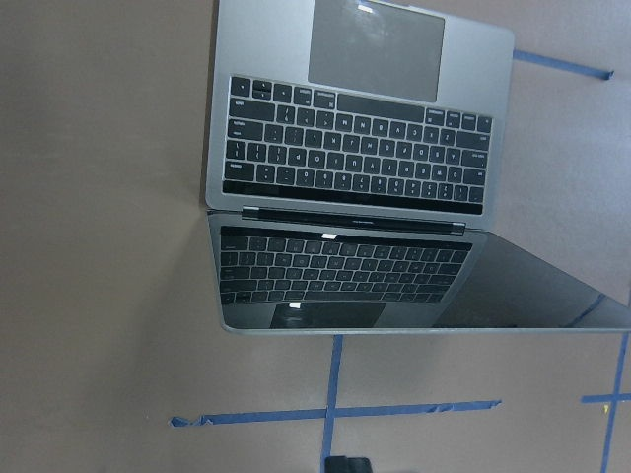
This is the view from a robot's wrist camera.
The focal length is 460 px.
Tell me the distance between the camera and pixel (x=51, y=295).
That's 388 mm.

Let me know the depth of pixel (x=305, y=210).
Looks like 436 mm.

Estimate, in the real 3D scene, the distance from pixel (x=425, y=236) to pixel (x=299, y=93).
Close to 183 mm.

Distance, pixel (x=305, y=210) to pixel (x=51, y=295)?
231 mm

From this vantage point, how far off is pixel (x=482, y=199)?
492 mm.

Can you tell how far pixel (x=249, y=416) is from the camera?
450 mm from the camera.

How far is pixel (x=9, y=291) from me, looking through this camera?
378 mm, roughly.

